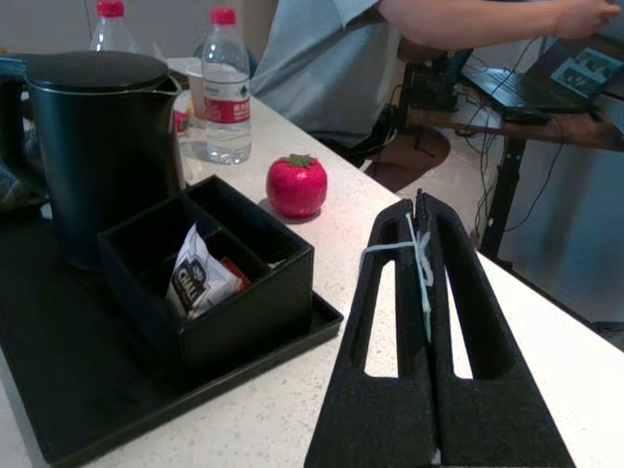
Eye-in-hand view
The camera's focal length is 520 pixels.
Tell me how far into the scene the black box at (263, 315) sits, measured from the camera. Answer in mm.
408 millimeters.
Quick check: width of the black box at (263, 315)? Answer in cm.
About 14.9 centimeters.
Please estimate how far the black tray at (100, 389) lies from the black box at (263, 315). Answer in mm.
I'd say 132 millimeters.
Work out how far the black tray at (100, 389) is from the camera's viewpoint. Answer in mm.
Depth: 386 millimeters.
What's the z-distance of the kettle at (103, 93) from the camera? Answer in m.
It's 0.425 meters away.
